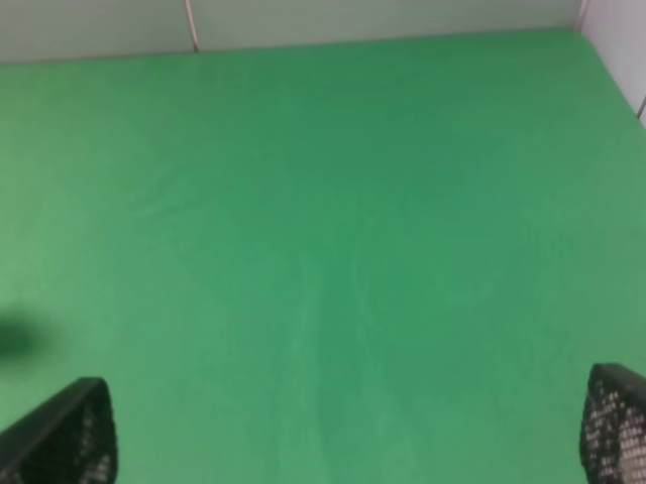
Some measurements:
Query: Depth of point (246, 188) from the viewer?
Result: around 20.3 in
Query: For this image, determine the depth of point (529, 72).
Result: around 23.9 in
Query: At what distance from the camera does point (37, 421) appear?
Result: around 3.6 in
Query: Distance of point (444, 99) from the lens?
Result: around 23.0 in
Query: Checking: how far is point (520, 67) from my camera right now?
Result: around 24.0 in
